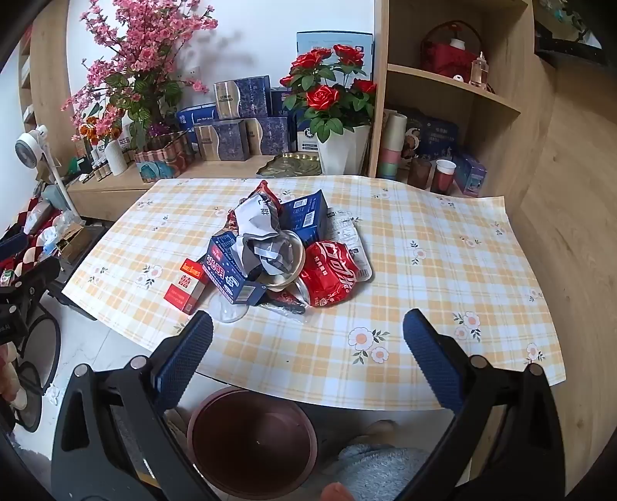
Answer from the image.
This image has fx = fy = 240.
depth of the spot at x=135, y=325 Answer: The spot at x=135, y=325 sits 336mm from the camera.
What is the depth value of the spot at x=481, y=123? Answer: From the lens, the spot at x=481, y=123 is about 600mm away.
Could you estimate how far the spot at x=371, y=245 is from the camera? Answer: Looking through the camera, the spot at x=371, y=245 is about 479mm away.
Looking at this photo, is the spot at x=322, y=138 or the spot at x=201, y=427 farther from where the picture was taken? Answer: Depth comparison of the spot at x=322, y=138 and the spot at x=201, y=427: the farther is the spot at x=322, y=138.
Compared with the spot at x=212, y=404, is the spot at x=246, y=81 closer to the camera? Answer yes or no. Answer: No.
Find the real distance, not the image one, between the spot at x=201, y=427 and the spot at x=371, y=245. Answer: Taking depth into account, the spot at x=201, y=427 and the spot at x=371, y=245 are 553mm apart.
